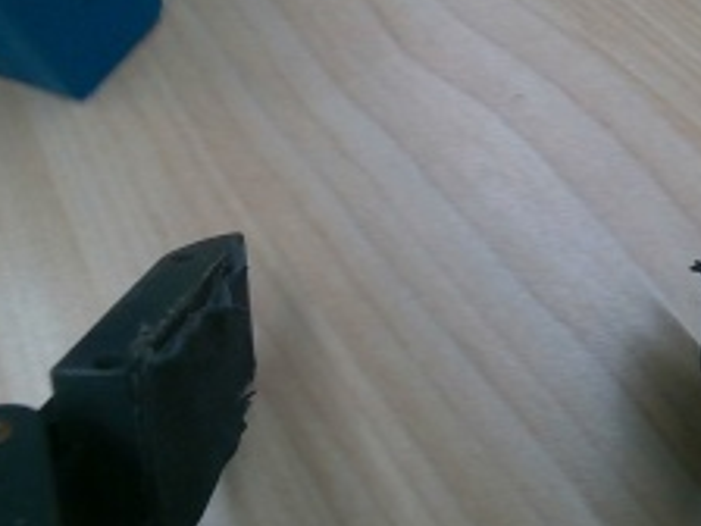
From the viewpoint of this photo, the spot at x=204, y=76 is 136 mm away.
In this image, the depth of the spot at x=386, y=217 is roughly 118 mm.
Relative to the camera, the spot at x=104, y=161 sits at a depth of 129 mm.
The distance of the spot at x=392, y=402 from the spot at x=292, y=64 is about 70 mm.
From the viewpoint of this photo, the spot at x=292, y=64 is 135 mm away.
